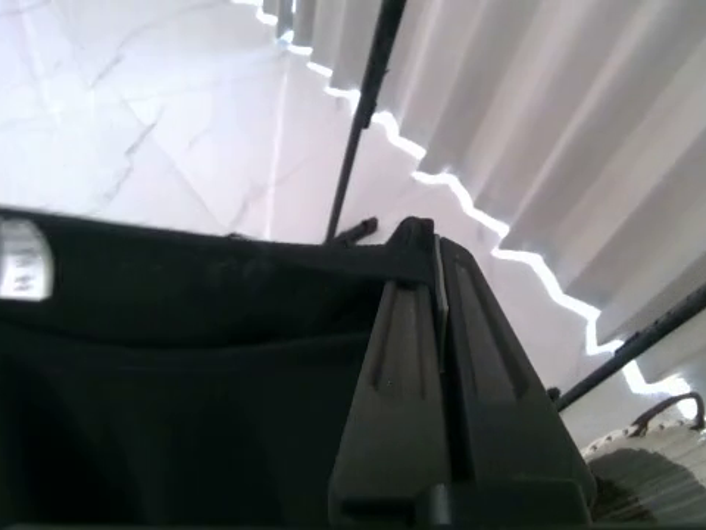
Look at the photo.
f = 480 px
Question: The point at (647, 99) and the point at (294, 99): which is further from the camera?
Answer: The point at (294, 99)

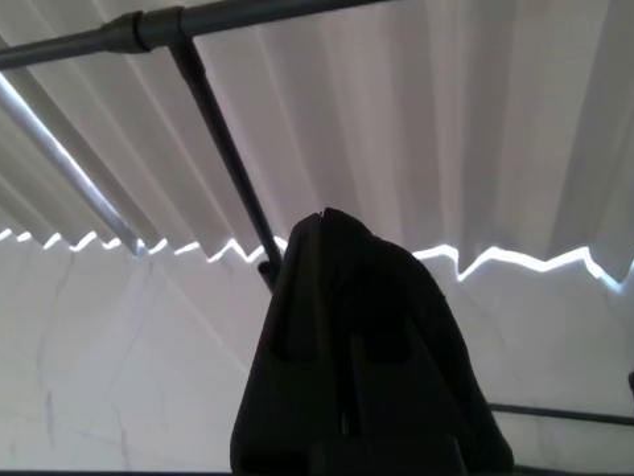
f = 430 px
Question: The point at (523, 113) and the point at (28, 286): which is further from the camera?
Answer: The point at (28, 286)

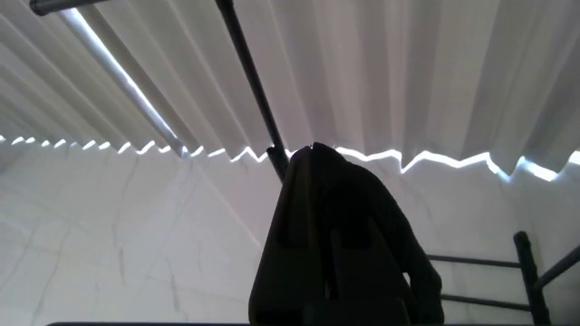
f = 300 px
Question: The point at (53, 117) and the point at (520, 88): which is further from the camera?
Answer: The point at (53, 117)

